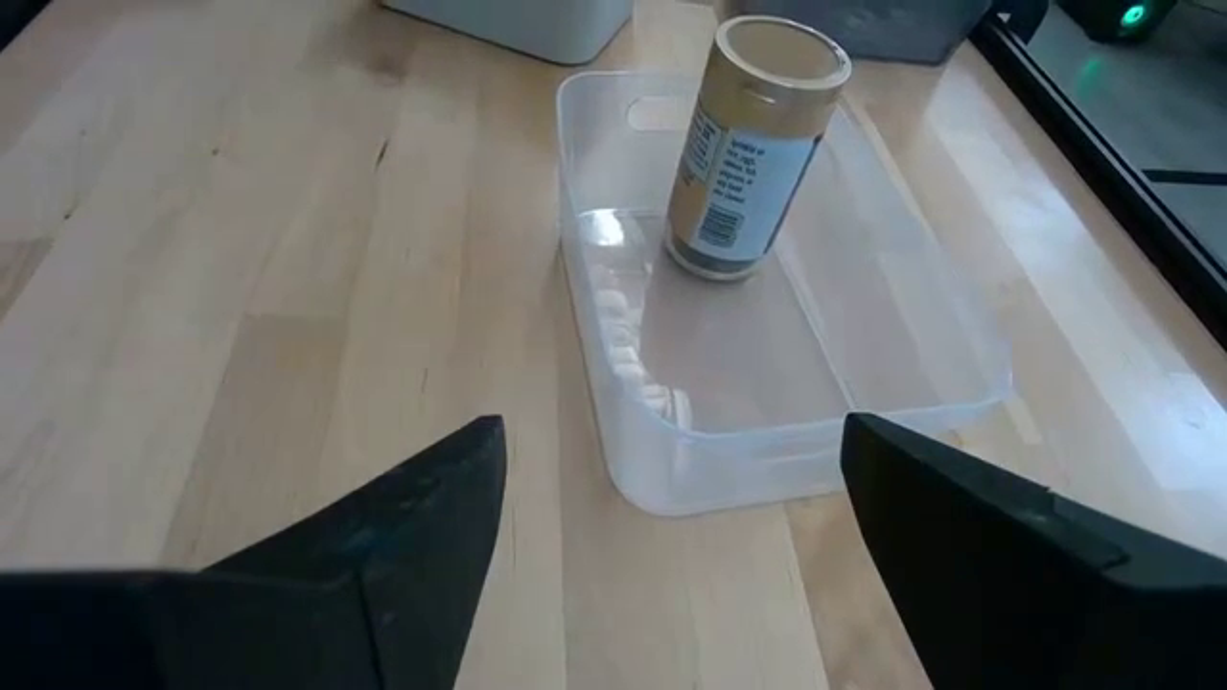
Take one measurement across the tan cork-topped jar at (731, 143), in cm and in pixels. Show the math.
True span ≈ 5.4 cm
Endpoints: (689, 129), (805, 168)
Apparent span = √((805 - 689)² + (168 - 129)²) = 122 px
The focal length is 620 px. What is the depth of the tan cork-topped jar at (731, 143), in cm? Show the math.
Depth = focal length × true span / apparent span = 620 × 5.4 / 122 = 27.4 cm
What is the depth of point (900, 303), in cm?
34.3
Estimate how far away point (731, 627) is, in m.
0.228
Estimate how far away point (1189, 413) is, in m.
0.323
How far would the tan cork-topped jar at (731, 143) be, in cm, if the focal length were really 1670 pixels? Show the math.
Depth = focal length × true span / apparent span = 1670 × 5.4 / 122 = 73.9 cm
